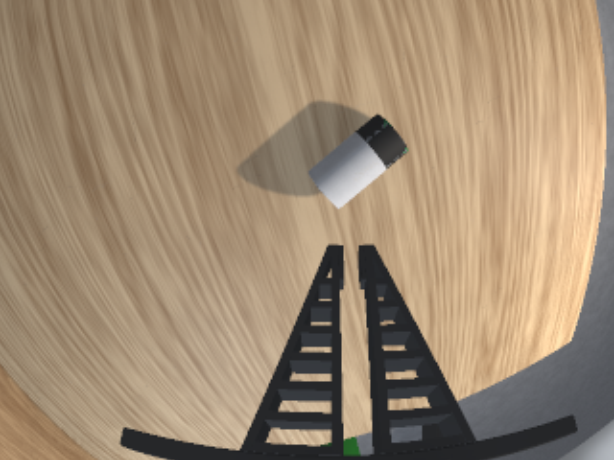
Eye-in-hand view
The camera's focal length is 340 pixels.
**Estimate the camera's range to the battery at (357, 160). Measure in centimetres. A rough figure will do. Reply in plain English.**
Around 20 centimetres.

**Identify whichever of point (206, 183) and point (515, 378) lies farther from the camera. Reply in plain English.**
Point (515, 378) is further away.

**Estimate the camera's range to point (300, 135). Measure in centimetres. A rough figure will do. Reply in plain English.**
Depth: 22 centimetres.

**Quick sanity check: point (215, 125) more than 50 centimetres out from the camera?**
nope

**How far back from the lens is point (16, 33) (centimetres)? A rough figure will do. Reply in plain English.**
The depth is 16 centimetres.

**What's the z-distance of point (142, 14) from the camera (centimetres)? A rough figure will do. Reply in plain English.**
Around 18 centimetres.

**From where this photo was taken, how far away is point (365, 117) (centimetres)? A rough figure will do. Reply in plain English.**
The camera is 22 centimetres from point (365, 117).

**How far is point (300, 135) away from the battery at (357, 160) (centimetres)? A rough figure will do. Reply in plain English.**
approx 5 centimetres

